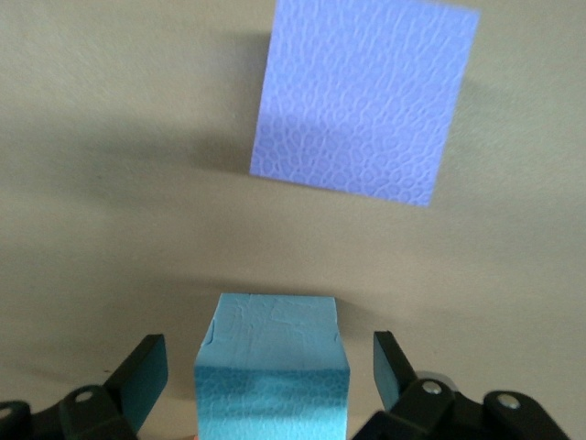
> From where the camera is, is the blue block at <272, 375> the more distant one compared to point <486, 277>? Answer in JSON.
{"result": false}
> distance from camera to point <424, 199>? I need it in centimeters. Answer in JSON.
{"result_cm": 11.1}
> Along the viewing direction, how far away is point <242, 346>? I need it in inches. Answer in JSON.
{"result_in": 5.5}
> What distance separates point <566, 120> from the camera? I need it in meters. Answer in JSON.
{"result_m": 0.166}
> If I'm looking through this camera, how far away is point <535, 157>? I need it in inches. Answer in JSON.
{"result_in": 6.6}
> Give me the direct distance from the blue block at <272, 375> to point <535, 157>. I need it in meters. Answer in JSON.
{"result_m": 0.156}
